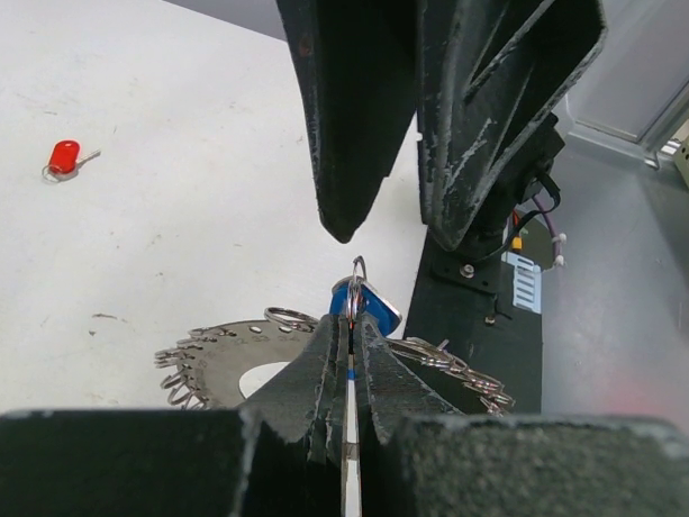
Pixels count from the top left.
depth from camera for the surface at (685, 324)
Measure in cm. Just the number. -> 50.6
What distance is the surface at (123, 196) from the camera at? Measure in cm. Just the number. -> 45.5
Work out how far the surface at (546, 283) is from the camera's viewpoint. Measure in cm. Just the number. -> 50.3
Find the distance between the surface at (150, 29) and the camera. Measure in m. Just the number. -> 0.640
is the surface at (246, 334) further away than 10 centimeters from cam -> Yes.
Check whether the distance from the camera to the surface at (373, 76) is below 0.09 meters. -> No.
